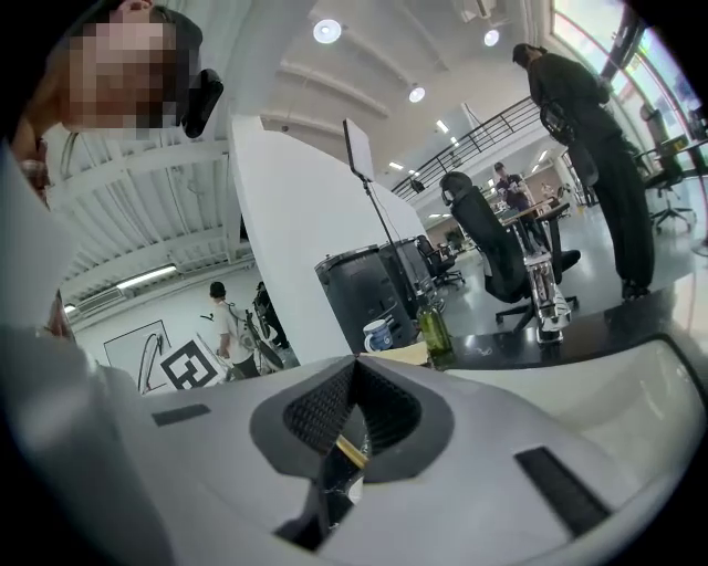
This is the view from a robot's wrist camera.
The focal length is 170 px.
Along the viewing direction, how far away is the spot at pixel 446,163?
4568 mm
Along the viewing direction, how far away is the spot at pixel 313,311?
848 mm
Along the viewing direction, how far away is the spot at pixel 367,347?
466 mm
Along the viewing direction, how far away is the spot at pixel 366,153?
1037 mm
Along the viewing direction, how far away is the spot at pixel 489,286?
932 mm
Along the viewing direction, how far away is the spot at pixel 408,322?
1429 mm
